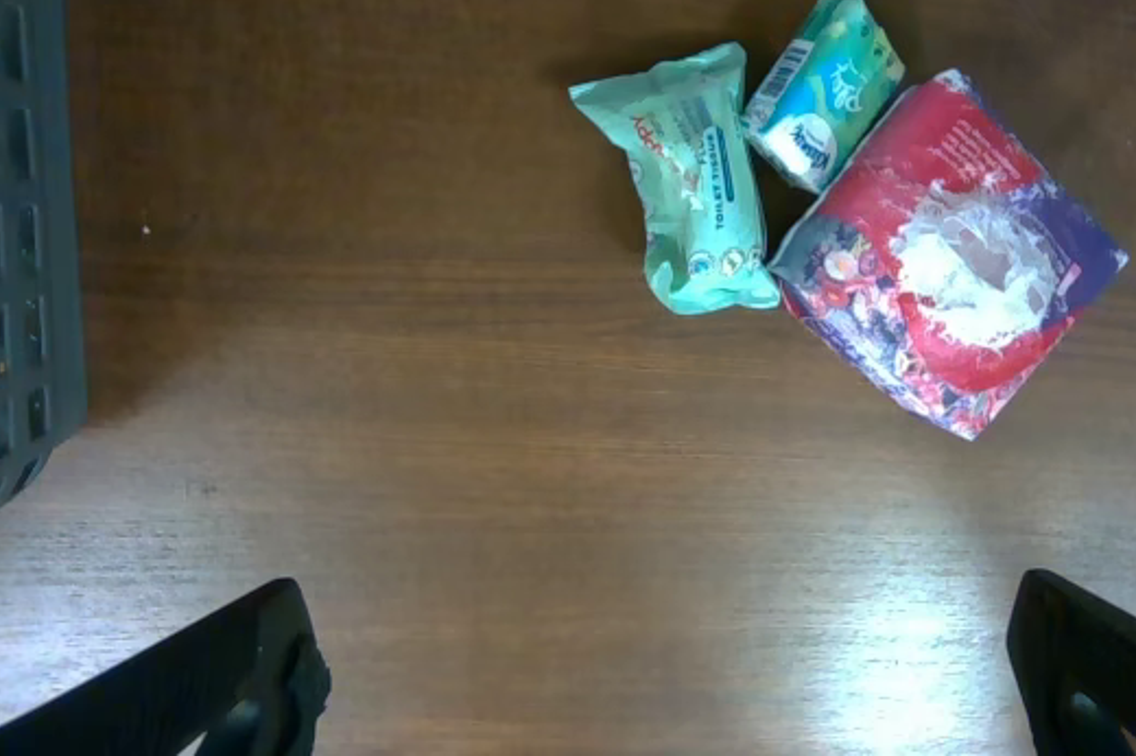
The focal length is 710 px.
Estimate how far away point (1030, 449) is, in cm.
41.1
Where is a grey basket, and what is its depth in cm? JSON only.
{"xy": [25, 365], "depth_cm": 28.4}
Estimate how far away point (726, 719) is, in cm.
41.6
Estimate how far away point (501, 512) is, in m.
0.38
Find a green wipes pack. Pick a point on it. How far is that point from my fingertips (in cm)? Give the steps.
Where the fingertips would meet: at (657, 616), depth ≈ 9.5 cm
Green wipes pack: at (667, 110), depth ≈ 31.2 cm
Ahead = object depth - fingertip depth = 31.2 - 9.5 = 21.7 cm
Right of the fingertips ≈ 0.2 cm
Down from the fingertips ≈ -14.6 cm
Distance = sqrt(ahead^2 + right^2 + down^2) = sqrt(21.7^2 + 0.2^2 + (-14.6)^2) = 26.2 cm
